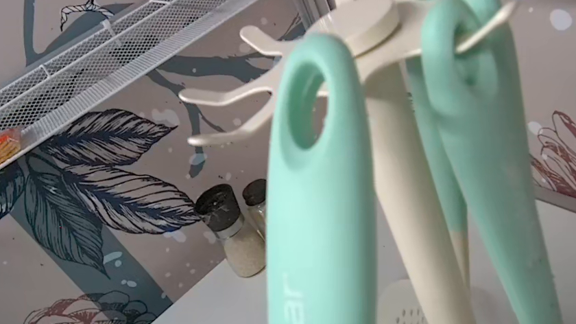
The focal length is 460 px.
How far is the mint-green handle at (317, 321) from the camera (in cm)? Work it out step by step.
Physical size ≈ 1.9 cm
Opposite edges: (268, 322), (373, 320)
Size in the image = sqrt((373 - 268)^2 + (322 - 320)^2) = 105 px
Depth = focal length * physical size / size in the image = 460 * 1.9 / 105 = 8.3 cm
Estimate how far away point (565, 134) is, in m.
0.57
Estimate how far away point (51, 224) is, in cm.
66.2
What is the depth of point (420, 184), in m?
0.15
